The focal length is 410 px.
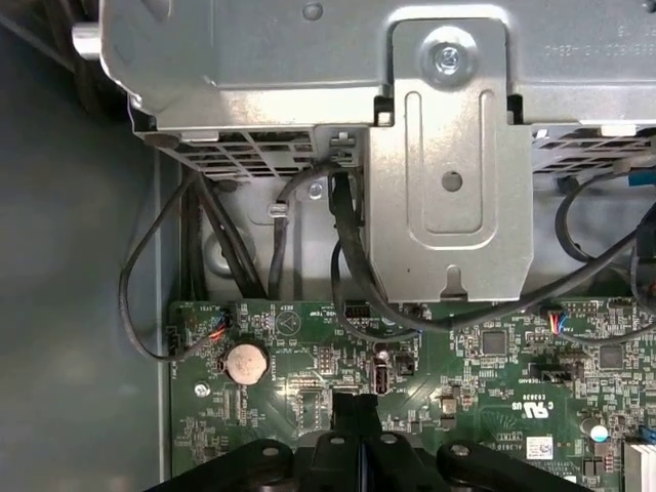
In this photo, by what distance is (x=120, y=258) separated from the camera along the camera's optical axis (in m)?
0.164

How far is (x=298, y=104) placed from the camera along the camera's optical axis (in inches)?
4.83

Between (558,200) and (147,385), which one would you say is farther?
(558,200)

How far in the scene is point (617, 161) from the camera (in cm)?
17.6

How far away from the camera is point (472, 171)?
120 millimetres

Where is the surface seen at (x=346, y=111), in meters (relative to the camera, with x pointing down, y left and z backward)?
(-0.042, -0.006, -0.123)

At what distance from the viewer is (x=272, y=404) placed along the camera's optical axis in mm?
203

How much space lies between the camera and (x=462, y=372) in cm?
20.2

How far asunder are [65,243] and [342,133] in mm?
96

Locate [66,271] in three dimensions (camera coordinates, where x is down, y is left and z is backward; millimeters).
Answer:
(7, 83, -130)

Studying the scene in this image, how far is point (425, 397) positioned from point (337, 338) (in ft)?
0.173

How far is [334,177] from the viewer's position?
0.470 ft

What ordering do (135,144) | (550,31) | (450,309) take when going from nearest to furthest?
(550,31)
(135,144)
(450,309)

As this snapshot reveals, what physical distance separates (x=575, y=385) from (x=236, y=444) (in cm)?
17.2

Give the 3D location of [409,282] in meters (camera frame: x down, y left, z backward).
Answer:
(0.009, -0.025, -0.120)

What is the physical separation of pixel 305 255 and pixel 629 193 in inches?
6.91

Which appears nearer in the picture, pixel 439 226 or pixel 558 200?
pixel 439 226

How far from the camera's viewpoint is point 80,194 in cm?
13.8

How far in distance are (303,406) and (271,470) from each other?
0.109 m

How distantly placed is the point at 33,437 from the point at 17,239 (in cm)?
5.6

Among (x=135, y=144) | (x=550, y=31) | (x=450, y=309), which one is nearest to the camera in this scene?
(x=550, y=31)

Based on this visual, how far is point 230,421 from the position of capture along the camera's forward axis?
204 millimetres

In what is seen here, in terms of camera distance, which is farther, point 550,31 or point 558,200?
point 558,200
